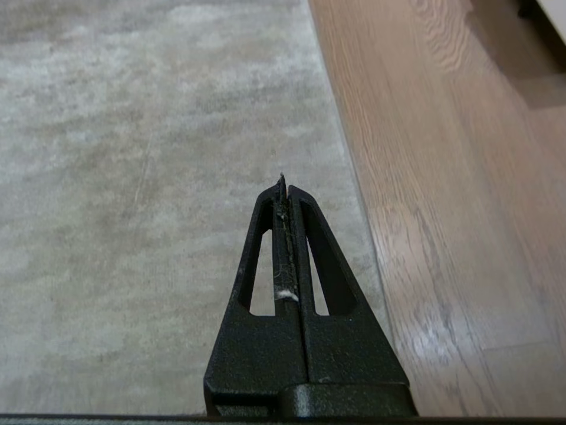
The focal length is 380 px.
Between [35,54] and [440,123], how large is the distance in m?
1.022

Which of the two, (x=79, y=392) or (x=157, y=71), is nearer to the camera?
(x=79, y=392)

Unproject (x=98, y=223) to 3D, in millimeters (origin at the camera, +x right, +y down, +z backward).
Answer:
(-382, 23, -763)

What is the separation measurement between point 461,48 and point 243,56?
1.759 ft

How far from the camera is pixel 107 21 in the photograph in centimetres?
100.4

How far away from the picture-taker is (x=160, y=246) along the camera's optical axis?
2.437ft

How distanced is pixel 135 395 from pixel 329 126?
661 millimetres

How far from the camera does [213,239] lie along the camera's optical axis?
75.0cm

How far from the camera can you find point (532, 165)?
837 millimetres

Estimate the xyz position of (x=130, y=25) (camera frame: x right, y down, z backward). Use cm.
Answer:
(-40.9, -50.1, -99.9)

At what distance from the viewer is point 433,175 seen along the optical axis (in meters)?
0.825

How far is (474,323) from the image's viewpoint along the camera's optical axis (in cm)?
70.0

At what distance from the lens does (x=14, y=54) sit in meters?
0.953

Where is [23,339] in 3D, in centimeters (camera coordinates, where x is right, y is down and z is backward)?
(-48.4, 23.8, -66.9)

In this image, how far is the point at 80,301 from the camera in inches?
27.42

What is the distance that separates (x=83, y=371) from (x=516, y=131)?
100.2cm

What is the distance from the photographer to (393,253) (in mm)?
752

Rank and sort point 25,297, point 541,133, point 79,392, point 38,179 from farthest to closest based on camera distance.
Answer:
point 541,133 > point 38,179 > point 25,297 > point 79,392

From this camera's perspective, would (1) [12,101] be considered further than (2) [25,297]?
Yes

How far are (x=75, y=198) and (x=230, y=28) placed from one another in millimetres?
585

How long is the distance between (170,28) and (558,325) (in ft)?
3.540

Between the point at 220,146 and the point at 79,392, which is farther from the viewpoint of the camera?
the point at 220,146

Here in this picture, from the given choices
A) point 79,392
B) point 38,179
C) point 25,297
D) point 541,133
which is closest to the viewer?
point 79,392
